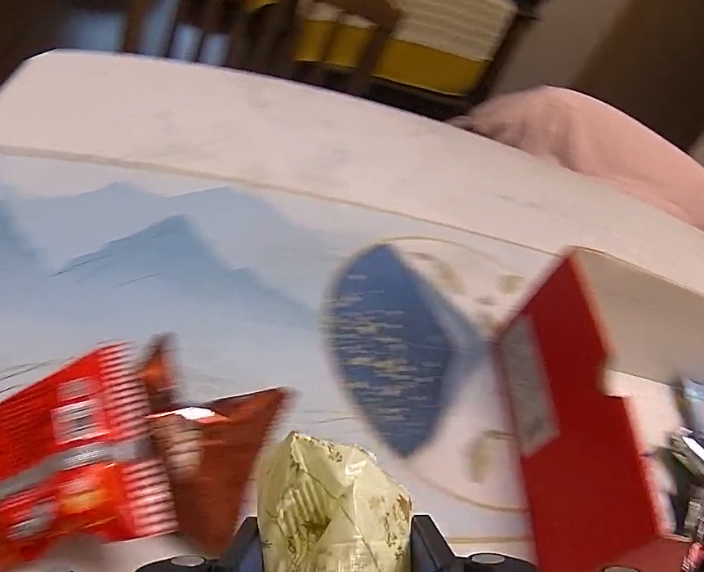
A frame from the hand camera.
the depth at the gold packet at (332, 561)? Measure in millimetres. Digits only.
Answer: 121
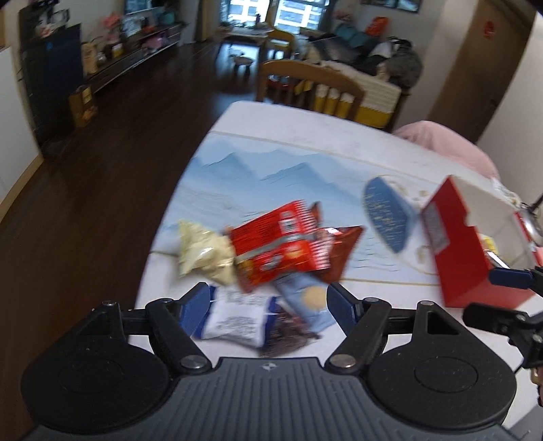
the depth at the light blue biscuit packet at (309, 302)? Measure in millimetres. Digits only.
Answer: 278
